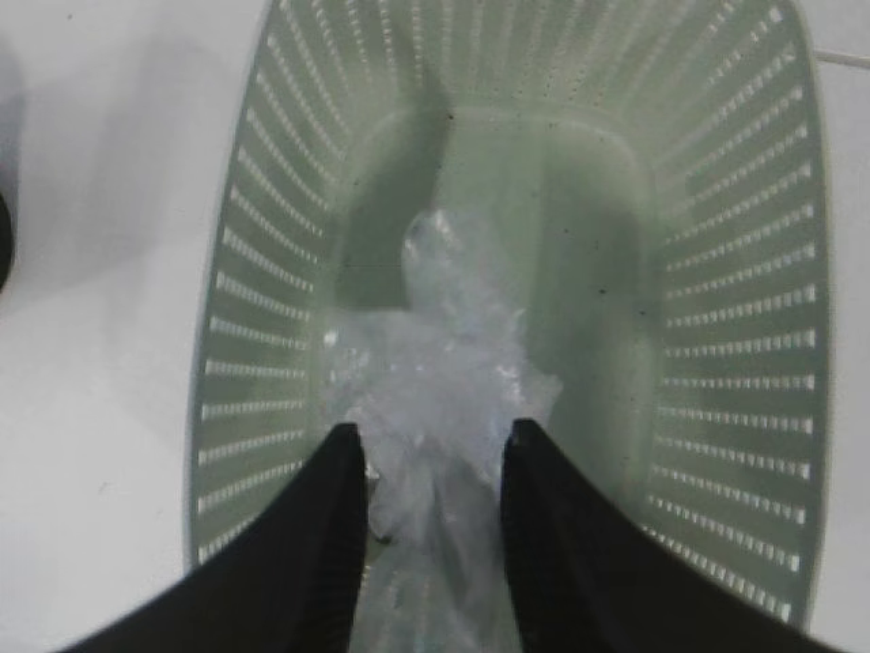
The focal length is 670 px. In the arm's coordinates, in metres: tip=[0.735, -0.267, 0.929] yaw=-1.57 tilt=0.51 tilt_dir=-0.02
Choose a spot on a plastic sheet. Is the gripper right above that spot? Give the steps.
Plastic sheet: at (441, 369)
Going straight down, the gripper lands at: (421, 399)
Gap right in the picture ~ 0.007 m
Gap up in the picture ~ 0.011 m
Picture right, in the arm's axes = (cos(yaw), sin(yaw)) = (cos(-1.57), sin(-1.57)) = (0.001, -1.000)
Picture up, in the arm's axes = (-sin(yaw), cos(yaw)) = (1.000, 0.001)
Move = gap right * picture right + gap up * picture up = 0.007 * (0.001, -1.000) + 0.011 * (1.000, 0.001) = (0.011, -0.007) m
Target = tip + move = (0.735, -0.267) + (0.011, -0.007) = (0.746, -0.274) m
Length of the move = sqrt(0.011**2 + (-0.007)**2) = 0.013 m
Lined up (within 0.02 m)? 0.013 < 0.02, so yes
